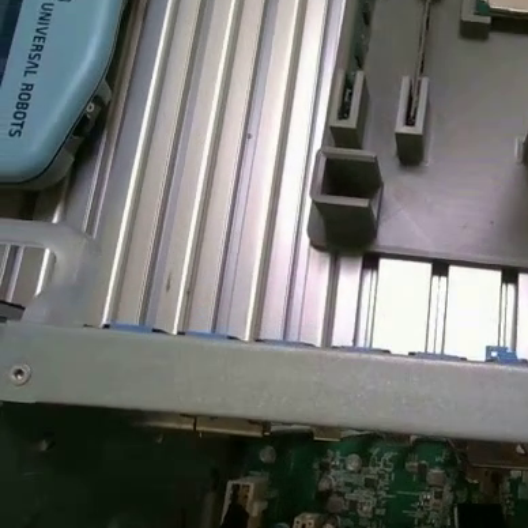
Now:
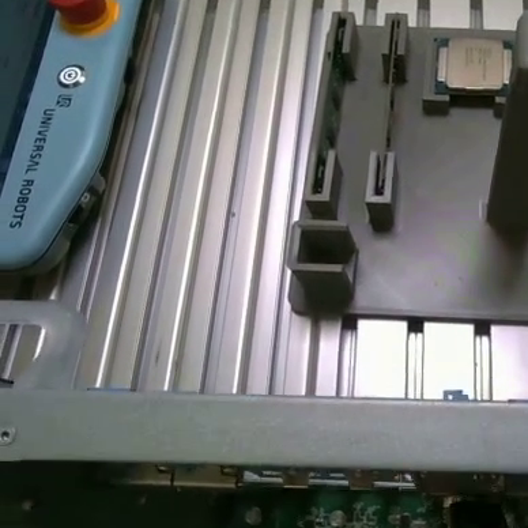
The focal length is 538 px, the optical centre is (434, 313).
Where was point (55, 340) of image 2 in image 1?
[66, 268]
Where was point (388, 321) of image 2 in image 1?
[411, 262]
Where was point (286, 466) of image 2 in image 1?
[328, 425]
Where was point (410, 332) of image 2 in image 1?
[433, 275]
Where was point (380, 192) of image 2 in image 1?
[411, 122]
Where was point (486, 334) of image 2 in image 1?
[513, 282]
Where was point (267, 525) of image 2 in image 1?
[281, 465]
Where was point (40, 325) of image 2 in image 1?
[45, 248]
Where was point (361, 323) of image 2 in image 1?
[383, 262]
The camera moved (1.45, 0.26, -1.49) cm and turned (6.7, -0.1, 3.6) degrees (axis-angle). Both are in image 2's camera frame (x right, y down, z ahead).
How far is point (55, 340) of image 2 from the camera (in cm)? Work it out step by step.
Same point in image 1: (66, 268)
Lens distortion: too large to triangulate
Estimated depth ~ 17.1 cm
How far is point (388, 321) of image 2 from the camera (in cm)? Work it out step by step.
Same point in image 1: (411, 262)
Lens distortion: small
Without the rotation = (411, 262) rotated by (-6.7, 0.1, -3.6) degrees = (411, 327)
Shift in x = 411 - 388 = 23 px
Pixels from centre = 411 - 434 = -23 px
Depth = (focal length * move right - pixels from centre * move ahead) / shift = (538 * 1.45 - (-23) * (-1.49)) / 23 = (780.1 - 34.27) / 23 = 745.83 / 23 = 32.4 cm
